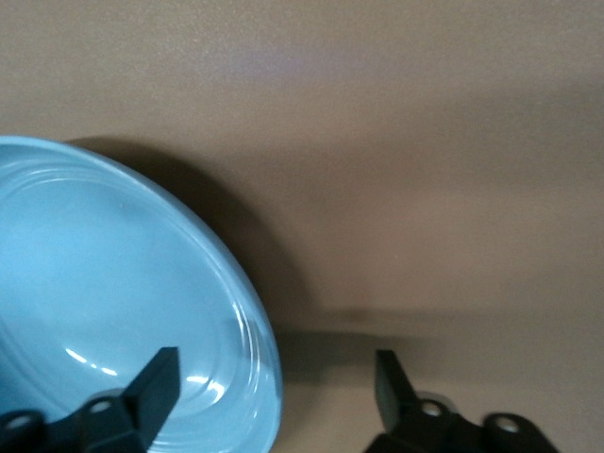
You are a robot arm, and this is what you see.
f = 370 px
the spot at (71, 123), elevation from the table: 0.0 centimetres
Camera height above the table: 13.8 centimetres
